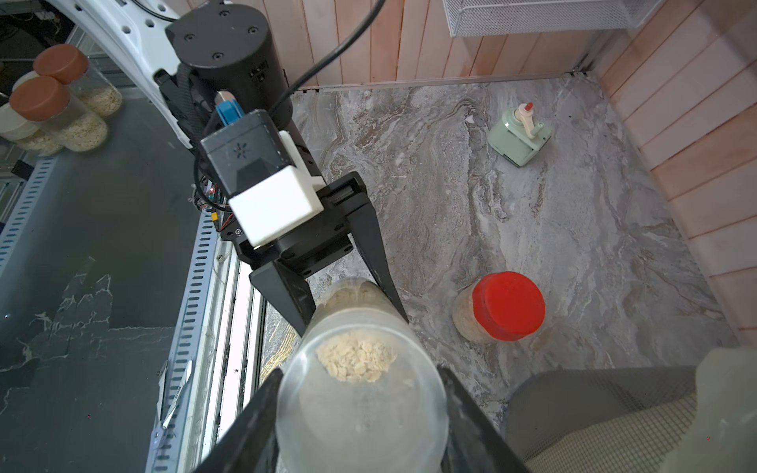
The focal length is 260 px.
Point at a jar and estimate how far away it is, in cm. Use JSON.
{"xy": [61, 63], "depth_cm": 49.1}
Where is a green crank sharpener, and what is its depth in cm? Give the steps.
Location: (516, 138)
Endpoints: (502, 116), (538, 151)
Span in pixels = √((538 − 502)² + (151 − 116)²) = 50 px
Actual span ≈ 8.4 cm
Distance = focal length × actual span / span in pixels = 260 × 8.4 / 50 = 43.7 cm
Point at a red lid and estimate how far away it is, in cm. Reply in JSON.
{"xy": [508, 301], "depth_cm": 29.1}
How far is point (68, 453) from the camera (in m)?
0.361
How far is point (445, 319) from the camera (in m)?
0.410
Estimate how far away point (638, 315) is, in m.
0.402
